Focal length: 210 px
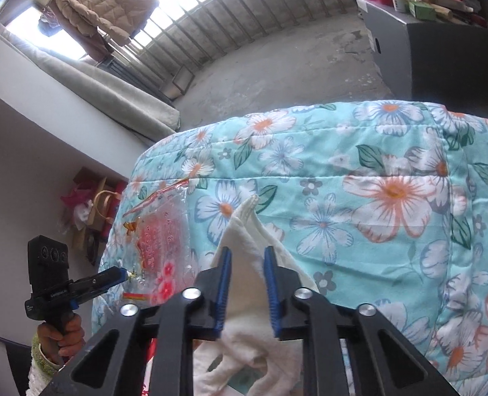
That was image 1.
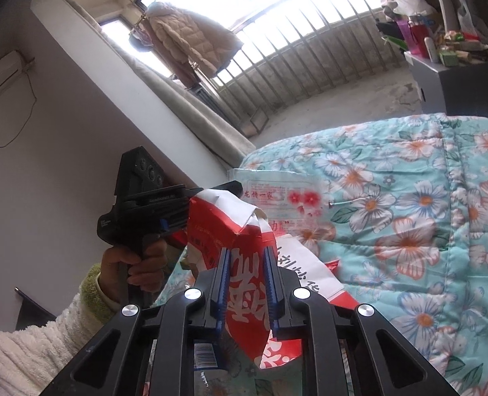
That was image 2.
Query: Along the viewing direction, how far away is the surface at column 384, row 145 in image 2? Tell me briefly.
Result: Looks like 26.8 cm.
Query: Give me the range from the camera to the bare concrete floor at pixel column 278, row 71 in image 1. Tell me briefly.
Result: Around 110.5 cm.
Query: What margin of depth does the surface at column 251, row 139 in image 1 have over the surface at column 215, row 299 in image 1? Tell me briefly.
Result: Just about 14.7 cm.
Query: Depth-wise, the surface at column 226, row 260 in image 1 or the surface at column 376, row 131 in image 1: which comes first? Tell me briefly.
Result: The surface at column 226, row 260 in image 1 is the nearer one.
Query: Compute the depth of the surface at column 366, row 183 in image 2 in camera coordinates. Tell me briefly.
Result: Roughly 25.1 cm from the viewpoint.
